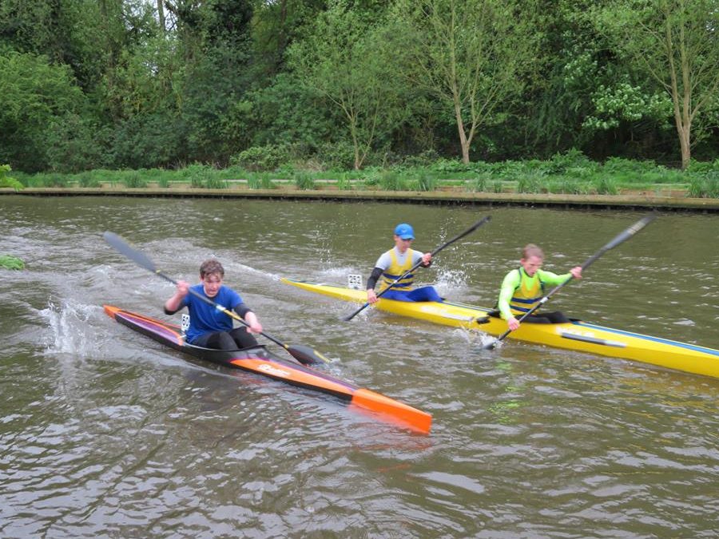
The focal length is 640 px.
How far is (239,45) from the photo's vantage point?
118ft

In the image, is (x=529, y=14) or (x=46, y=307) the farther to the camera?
(x=529, y=14)

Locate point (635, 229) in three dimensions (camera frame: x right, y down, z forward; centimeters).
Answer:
(357, -52, 828)

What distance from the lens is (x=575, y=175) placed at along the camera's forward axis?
21782mm

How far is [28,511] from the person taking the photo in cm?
437

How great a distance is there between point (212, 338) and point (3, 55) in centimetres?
3625

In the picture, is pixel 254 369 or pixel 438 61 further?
pixel 438 61

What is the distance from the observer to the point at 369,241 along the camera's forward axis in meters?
14.8

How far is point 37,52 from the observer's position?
124 ft

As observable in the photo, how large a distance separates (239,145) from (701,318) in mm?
30035

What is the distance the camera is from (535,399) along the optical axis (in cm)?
612

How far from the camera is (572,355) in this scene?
7.32 metres

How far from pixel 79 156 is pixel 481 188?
22.6 m

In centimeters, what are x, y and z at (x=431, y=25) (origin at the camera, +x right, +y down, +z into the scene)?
(296, -999, 2612)

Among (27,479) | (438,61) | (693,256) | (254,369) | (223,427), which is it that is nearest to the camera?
(27,479)

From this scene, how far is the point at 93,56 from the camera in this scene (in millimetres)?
39792

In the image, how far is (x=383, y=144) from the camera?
99.7ft

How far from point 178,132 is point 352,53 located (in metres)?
12.5

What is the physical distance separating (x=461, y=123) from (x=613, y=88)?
5.91m

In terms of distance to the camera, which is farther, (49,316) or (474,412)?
(49,316)

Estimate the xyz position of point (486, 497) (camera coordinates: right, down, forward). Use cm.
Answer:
(89, 161, 449)

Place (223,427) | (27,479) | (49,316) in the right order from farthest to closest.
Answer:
1. (49,316)
2. (223,427)
3. (27,479)

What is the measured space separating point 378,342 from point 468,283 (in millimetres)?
3337
